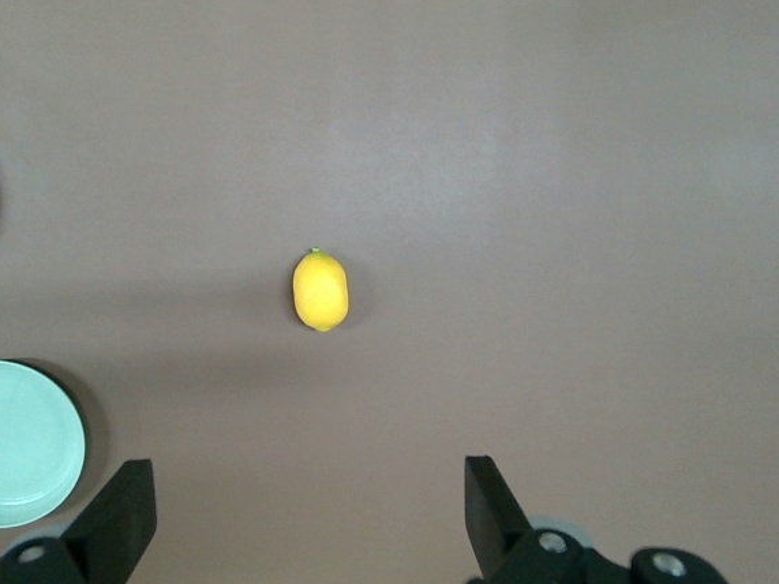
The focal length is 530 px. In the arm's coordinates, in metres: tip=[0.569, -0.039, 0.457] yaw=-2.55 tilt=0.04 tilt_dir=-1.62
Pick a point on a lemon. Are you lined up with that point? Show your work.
Lemon: pixel (319, 276)
Spot straight below the gripper: (322, 297)
Gap right in the picture ~ -0.003 m
Gap up in the picture ~ 0.022 m
Picture right, in the arm's axes = (cos(yaw), sin(yaw)) = (cos(-2.55), sin(-2.55)) = (-0.830, -0.558)
Picture up, in the arm's axes = (-sin(yaw), cos(yaw)) = (0.558, -0.830)
Move = gap right * picture right + gap up * picture up = -0.003 * (-0.830, -0.558) + 0.022 * (0.558, -0.830) = (0.015, -0.017) m
Goal = tip + move = (0.569, -0.039) + (0.015, -0.017) = (0.584, -0.056) m
Distance to move = sqrt(0.015**2 + (-0.017)**2) = 0.023 m
Lined up (within 0.02 m)? 0.023 >= 0.02, so no
